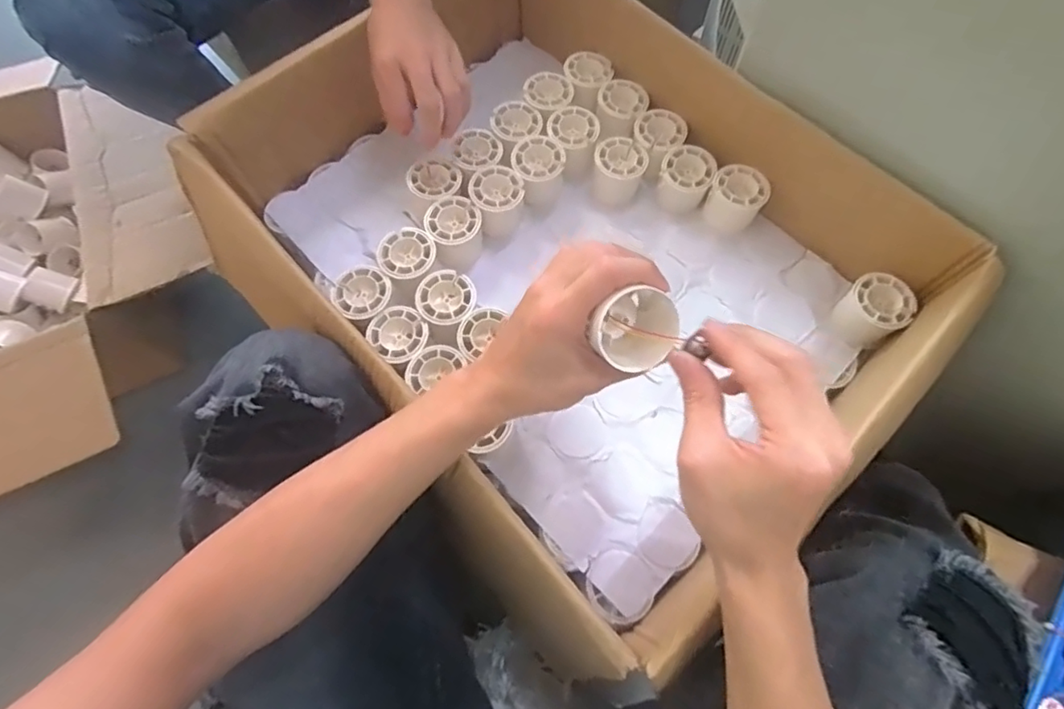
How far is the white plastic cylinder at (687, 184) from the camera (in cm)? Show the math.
Opposite edges: (686, 144), (686, 214)
Actual span ≈ 7.5 cm
Apparent span = 214 − 144 = 70 px
Focal length ≈ 570 px
Distance = focal length × actual span ÷ apparent span = 570 × 7.5 ÷ 70 = 61.1 cm
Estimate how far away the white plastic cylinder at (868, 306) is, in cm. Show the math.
Opposite edges: (834, 333), (909, 286)
Actual span ≈ 8.3 cm
Apparent span = √((909 − 834)² + (333 − 286)²) = 89 px
Distance = focal length × actual span ÷ apparent span = 570 × 8.3 ÷ 89 = 53.2 cm
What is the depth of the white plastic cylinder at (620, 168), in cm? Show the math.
Opposite edges: (620, 136), (620, 207)
Actual span ≈ 7.7 cm
Apparent span = 207 − 136 = 71 px
Distance = focal length × actual span ÷ apparent span = 570 × 7.7 ÷ 71 = 61.8 cm
